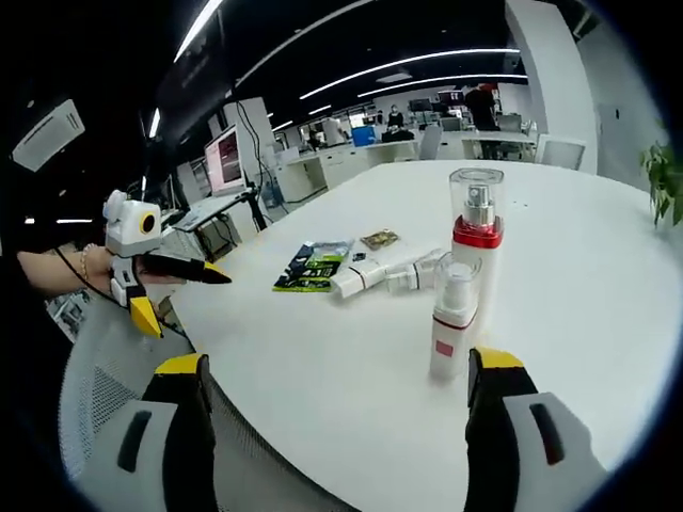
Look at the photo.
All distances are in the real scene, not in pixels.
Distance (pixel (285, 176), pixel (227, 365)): 3.684 m
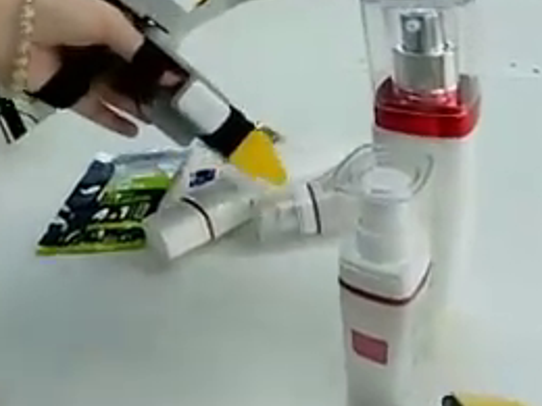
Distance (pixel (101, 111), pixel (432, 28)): 0.218 m
